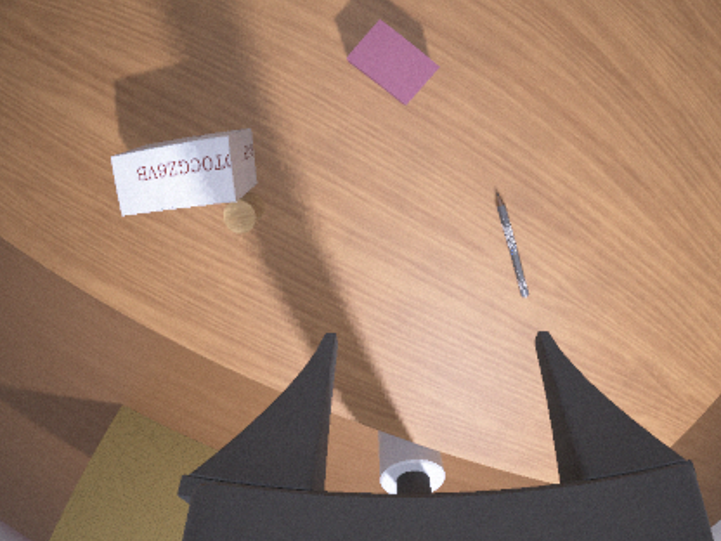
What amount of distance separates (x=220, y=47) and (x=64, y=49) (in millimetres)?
185

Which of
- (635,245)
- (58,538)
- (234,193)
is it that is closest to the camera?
(234,193)

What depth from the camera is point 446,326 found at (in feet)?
1.402

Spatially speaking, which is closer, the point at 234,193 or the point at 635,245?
the point at 234,193

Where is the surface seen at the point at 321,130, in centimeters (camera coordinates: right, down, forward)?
(-3.6, -12.3, 34.8)

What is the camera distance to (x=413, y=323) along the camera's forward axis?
16.77 inches

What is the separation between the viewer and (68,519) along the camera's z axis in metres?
0.995

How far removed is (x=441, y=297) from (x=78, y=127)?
0.422 metres

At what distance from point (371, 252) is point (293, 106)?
0.508 ft

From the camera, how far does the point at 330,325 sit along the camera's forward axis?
428 mm

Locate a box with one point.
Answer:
[186,172]

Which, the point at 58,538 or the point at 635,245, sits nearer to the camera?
the point at 635,245

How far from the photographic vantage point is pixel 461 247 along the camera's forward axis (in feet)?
1.280

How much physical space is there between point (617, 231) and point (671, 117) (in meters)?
0.143

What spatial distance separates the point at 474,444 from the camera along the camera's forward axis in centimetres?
50.5

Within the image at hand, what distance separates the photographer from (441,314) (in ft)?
1.382

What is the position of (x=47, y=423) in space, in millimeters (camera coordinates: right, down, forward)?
(-1707, 786, 1657)

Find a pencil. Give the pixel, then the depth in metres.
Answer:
(512, 247), 0.380 metres

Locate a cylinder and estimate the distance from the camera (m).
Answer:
(243, 214), 0.347 m

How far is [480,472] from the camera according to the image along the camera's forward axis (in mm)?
1691

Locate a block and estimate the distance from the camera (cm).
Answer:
[392, 63], 28.9 cm
